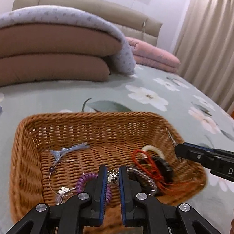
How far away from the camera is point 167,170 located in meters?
0.19

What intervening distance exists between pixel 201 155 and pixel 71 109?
1.046 feet

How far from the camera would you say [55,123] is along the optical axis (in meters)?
0.22

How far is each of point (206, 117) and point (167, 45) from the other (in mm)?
1953

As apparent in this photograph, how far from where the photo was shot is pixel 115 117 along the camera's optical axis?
0.27 m

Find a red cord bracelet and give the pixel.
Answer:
(146, 161)

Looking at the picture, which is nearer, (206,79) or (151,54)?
(151,54)

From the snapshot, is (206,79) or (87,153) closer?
(87,153)

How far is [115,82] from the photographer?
61.8cm

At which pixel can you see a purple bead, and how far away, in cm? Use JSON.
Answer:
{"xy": [53, 170], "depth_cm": 18.5}

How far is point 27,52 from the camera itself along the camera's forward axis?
371 mm

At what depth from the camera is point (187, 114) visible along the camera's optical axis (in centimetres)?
55.8

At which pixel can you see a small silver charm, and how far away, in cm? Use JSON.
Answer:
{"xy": [63, 190], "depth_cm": 16.3}

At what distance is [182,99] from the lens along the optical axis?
73.8 centimetres

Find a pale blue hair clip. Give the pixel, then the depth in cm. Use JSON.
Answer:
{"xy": [69, 151], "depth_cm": 21.5}

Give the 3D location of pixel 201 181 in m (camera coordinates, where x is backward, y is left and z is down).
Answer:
(-0.182, -0.143, 0.103)

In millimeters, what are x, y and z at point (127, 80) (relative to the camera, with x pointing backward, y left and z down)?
(-696, -56, -190)

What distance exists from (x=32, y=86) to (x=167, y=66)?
53.32 inches

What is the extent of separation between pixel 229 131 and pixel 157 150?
669 millimetres

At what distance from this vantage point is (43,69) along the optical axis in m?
0.42
